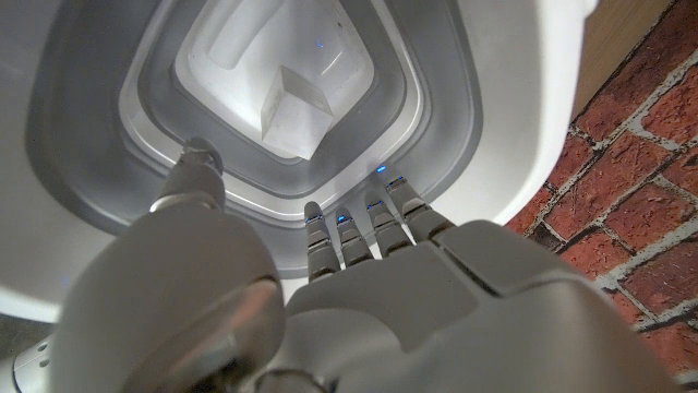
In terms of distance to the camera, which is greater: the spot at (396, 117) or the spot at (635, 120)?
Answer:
the spot at (635, 120)
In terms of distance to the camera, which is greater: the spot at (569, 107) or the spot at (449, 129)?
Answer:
the spot at (449, 129)
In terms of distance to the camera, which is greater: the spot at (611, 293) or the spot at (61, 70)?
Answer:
the spot at (611, 293)
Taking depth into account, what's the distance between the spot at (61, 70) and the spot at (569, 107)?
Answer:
~21.5cm
